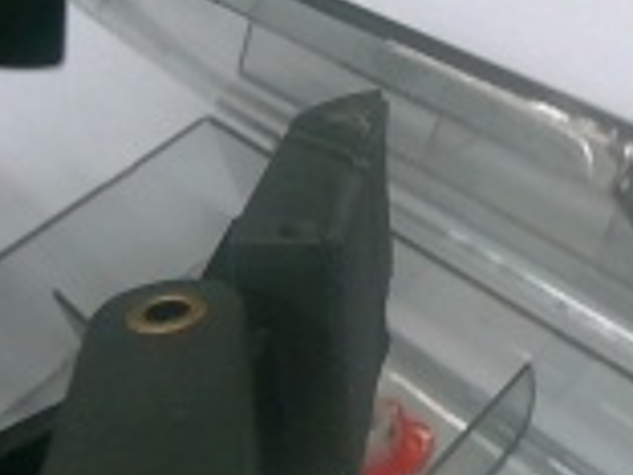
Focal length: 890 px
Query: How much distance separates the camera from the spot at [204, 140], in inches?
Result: 10.4 inches
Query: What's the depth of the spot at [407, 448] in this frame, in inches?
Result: 8.7 inches
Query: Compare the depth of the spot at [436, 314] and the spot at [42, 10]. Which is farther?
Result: the spot at [436, 314]
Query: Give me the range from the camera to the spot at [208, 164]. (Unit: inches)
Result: 10.6 inches
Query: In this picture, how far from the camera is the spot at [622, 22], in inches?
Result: 12.7 inches
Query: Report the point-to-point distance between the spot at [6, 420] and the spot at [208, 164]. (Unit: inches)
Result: 3.5 inches
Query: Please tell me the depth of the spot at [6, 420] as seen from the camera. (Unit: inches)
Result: 10.5 inches
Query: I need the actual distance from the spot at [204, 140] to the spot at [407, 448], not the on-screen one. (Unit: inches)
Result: 4.2 inches
